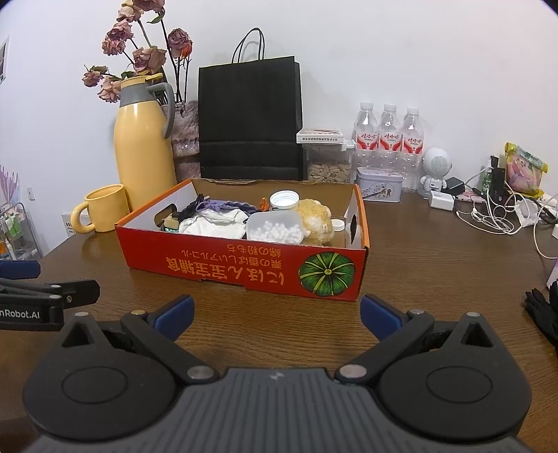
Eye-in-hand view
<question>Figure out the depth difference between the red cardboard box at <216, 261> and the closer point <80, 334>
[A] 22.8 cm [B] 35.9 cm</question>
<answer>[A]</answer>
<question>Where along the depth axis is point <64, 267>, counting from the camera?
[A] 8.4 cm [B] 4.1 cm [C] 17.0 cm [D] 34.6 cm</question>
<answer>[D]</answer>
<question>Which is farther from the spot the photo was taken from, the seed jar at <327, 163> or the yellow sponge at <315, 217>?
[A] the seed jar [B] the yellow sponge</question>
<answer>[A]</answer>
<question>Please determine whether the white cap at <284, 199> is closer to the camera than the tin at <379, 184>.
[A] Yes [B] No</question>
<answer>[A]</answer>
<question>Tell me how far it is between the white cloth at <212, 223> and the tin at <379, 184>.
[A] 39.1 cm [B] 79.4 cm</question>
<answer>[A]</answer>
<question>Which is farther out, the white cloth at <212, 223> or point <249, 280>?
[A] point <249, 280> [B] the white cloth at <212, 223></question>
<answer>[B]</answer>
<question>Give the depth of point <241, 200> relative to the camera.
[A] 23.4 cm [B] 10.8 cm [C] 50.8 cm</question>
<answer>[C]</answer>
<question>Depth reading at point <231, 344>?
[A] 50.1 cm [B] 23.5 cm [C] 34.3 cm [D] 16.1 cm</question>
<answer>[B]</answer>
